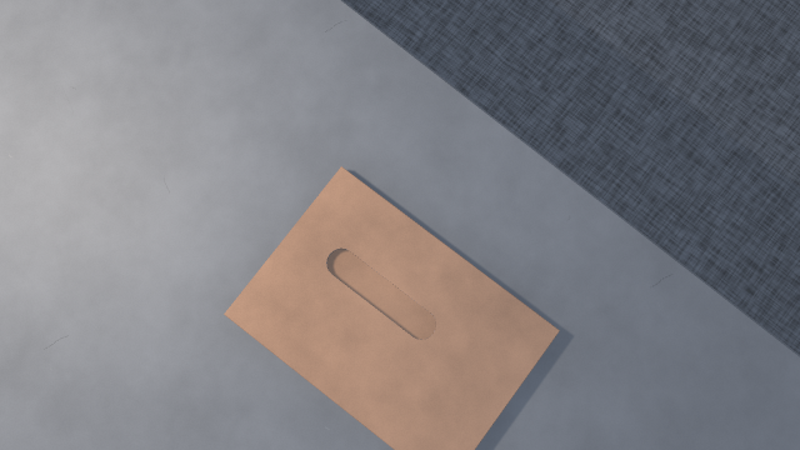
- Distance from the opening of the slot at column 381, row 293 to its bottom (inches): 0.2
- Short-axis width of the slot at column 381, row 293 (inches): 0.8
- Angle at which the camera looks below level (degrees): 82
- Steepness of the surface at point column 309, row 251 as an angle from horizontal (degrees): 0
